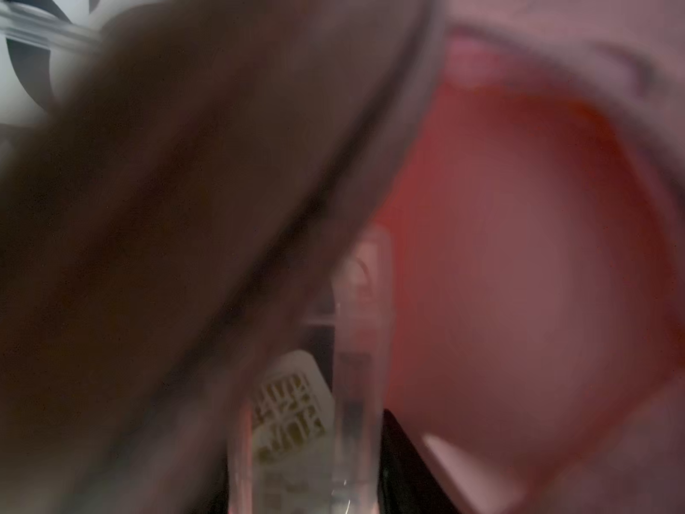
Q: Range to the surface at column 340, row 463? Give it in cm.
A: It's roughly 10.2 centimetres from the lens.
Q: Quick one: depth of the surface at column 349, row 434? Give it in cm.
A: Maybe 10.8 centimetres.
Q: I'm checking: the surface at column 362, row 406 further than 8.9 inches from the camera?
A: No.
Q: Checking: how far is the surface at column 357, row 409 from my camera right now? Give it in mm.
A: I'd say 119 millimetres.
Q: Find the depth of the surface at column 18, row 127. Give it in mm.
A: It's about 400 millimetres away.
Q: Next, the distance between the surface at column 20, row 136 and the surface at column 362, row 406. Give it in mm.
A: About 644 millimetres.
